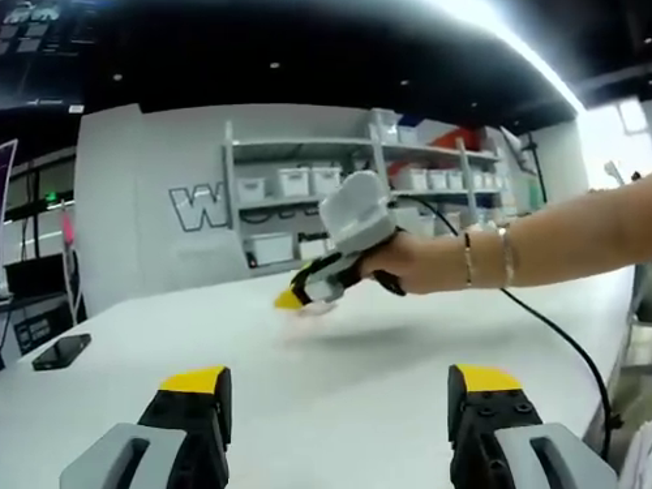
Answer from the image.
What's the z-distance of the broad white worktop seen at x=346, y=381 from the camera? 21.4 centimetres
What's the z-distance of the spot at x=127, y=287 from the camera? 220.0 centimetres
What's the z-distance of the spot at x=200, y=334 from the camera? 40.8 centimetres
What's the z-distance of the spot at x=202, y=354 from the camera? 31.5 centimetres
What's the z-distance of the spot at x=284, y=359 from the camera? 28.1 centimetres
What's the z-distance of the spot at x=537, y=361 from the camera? 15.8 centimetres
